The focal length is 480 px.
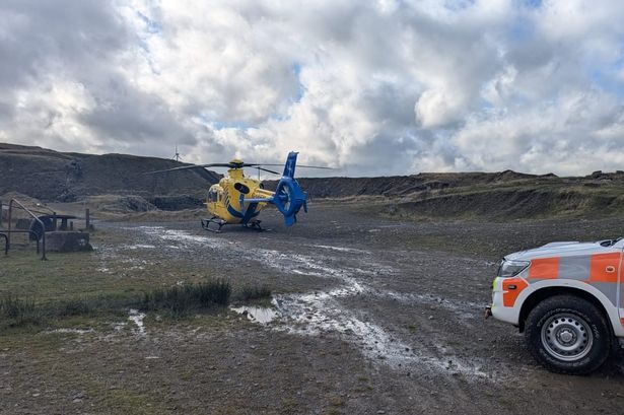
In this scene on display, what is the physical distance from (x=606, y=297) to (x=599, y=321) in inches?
10.5

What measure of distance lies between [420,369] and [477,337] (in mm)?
1642

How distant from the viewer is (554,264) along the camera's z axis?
556 cm

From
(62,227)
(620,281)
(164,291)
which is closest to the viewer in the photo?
(620,281)

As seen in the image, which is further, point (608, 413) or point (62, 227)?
point (62, 227)

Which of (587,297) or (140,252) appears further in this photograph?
(140,252)

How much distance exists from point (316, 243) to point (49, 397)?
17186mm

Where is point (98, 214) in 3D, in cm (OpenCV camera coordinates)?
(-2068, 69, 4631)

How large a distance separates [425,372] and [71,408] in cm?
369

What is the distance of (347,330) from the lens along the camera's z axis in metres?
7.31

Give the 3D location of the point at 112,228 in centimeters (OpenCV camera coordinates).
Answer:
(-1241, 132, 2962)

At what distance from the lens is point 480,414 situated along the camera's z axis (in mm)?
4418

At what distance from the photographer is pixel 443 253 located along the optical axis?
17016mm

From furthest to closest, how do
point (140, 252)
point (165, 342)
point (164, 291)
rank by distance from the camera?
point (140, 252) > point (164, 291) > point (165, 342)

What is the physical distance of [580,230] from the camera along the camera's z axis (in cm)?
1817

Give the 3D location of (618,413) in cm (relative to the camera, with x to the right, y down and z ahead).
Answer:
(285, 191, 443)

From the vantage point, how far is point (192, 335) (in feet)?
22.8

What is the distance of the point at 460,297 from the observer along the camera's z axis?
31.0ft

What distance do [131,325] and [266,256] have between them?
377 inches

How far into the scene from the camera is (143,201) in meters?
61.4

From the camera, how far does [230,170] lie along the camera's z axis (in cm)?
2783

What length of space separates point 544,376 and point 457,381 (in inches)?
39.5

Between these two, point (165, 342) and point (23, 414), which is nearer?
point (23, 414)
